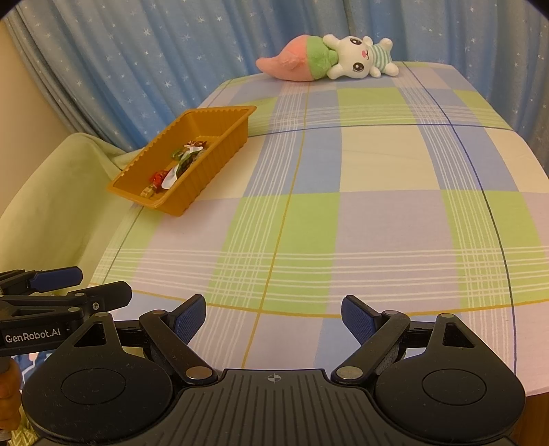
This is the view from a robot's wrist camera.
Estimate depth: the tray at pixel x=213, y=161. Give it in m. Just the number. 0.420
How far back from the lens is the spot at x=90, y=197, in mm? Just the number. 1062
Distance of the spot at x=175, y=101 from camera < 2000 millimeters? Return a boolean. true
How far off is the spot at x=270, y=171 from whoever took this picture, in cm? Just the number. 41.6
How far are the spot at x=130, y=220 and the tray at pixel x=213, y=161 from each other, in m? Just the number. 0.209
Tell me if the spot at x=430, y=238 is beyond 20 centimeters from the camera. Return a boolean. true
